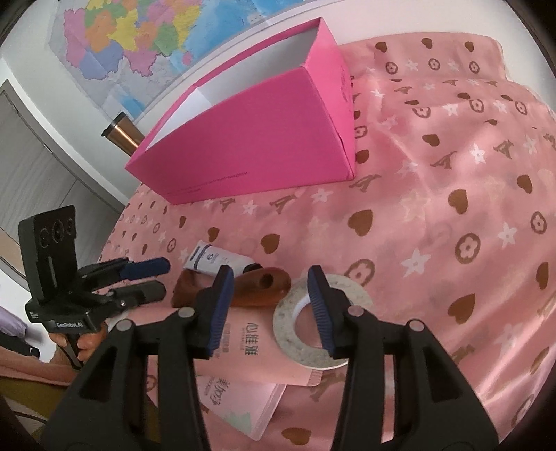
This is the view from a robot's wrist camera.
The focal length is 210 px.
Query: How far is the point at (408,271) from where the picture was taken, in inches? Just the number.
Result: 4.3
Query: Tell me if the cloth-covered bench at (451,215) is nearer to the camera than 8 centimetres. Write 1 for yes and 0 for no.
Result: 0
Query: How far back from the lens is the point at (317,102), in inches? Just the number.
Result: 4.6
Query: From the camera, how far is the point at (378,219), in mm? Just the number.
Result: 133
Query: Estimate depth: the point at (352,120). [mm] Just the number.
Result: 202
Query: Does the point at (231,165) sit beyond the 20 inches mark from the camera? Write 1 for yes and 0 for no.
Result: 0
